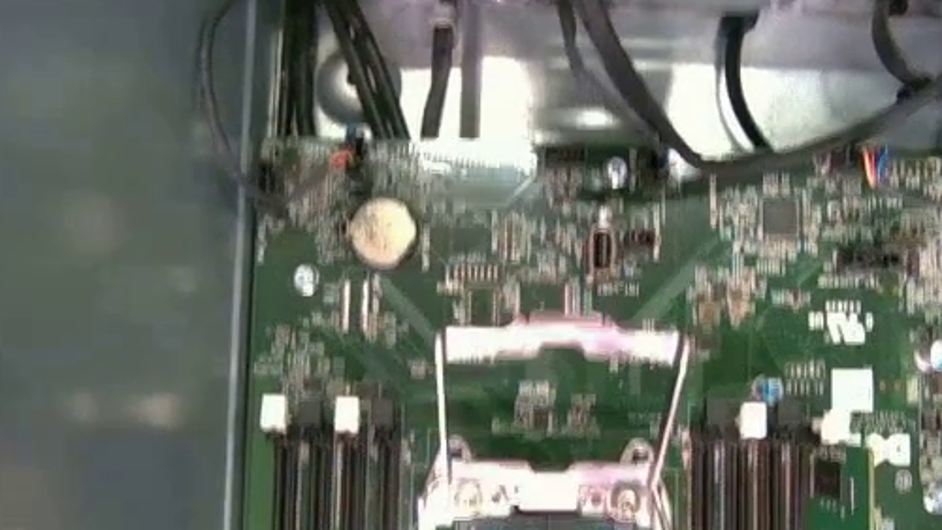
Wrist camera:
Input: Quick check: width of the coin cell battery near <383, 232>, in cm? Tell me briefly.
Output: The span of the coin cell battery near <383, 232> from edge to edge is 2.1 centimetres.
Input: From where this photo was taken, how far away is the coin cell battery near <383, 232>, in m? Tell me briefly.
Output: In camera coordinates, the coin cell battery near <383, 232> has a depth of 0.224 metres.
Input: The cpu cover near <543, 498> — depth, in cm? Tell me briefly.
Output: The camera is separated from the cpu cover near <543, 498> by 22.0 centimetres.
